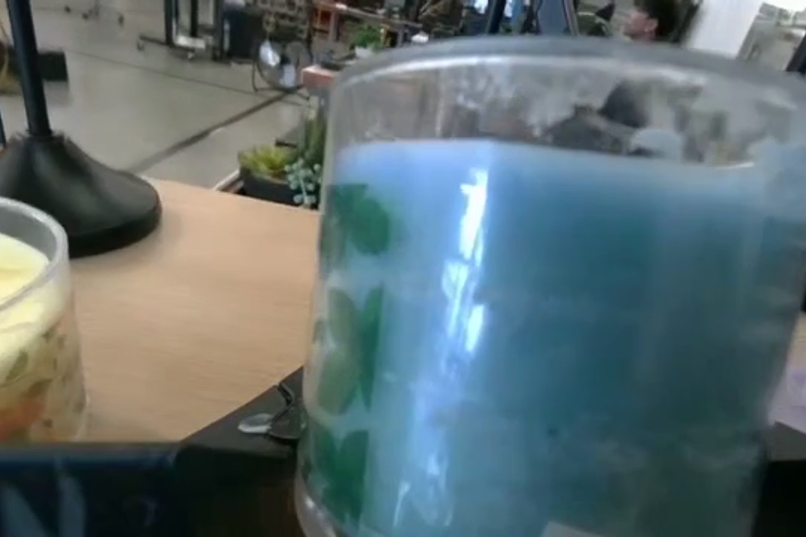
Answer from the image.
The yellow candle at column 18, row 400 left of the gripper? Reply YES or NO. YES
